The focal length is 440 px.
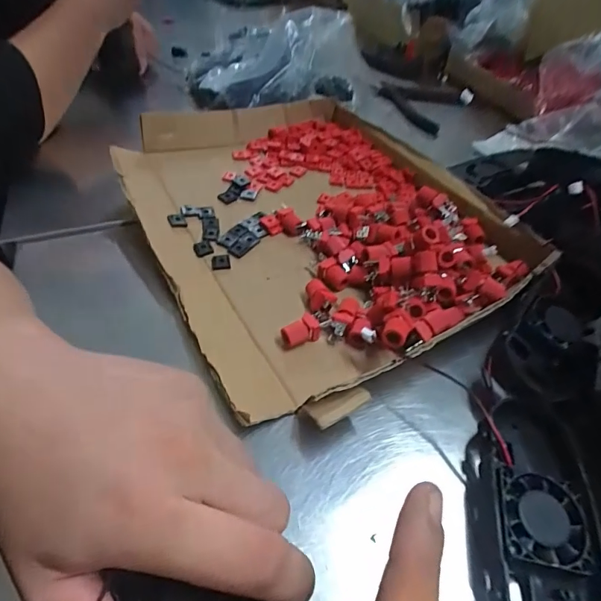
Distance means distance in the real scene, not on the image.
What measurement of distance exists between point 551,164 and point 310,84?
313mm

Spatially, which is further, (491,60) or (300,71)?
(491,60)

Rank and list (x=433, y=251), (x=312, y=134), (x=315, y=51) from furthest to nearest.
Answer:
(x=315, y=51)
(x=312, y=134)
(x=433, y=251)

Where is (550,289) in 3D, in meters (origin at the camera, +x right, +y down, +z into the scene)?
(0.160, -0.007, 0.278)

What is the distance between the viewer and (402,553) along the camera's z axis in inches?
5.02

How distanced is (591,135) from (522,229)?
18.5 centimetres

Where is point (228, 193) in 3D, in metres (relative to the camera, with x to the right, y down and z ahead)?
(-0.065, -0.097, 0.396)

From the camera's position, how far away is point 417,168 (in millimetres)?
427

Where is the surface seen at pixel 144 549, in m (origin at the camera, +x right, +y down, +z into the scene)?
(-0.053, 0.084, 0.147)

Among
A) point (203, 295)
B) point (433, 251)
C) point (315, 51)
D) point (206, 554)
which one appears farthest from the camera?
point (315, 51)

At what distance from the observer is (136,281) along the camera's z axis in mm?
409

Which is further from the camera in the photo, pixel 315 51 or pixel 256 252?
pixel 315 51

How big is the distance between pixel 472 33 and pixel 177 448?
0.67 meters

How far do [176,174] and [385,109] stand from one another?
36.0cm

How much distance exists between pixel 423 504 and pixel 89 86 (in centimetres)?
66.8

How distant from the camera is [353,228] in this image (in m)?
0.36

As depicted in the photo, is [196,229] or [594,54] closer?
[196,229]

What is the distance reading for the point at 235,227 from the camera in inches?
14.20

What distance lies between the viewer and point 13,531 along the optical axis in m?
0.15

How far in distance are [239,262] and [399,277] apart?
4.83 inches

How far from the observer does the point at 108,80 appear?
0.60 metres

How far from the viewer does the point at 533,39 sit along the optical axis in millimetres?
819

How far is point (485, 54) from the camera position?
657 millimetres
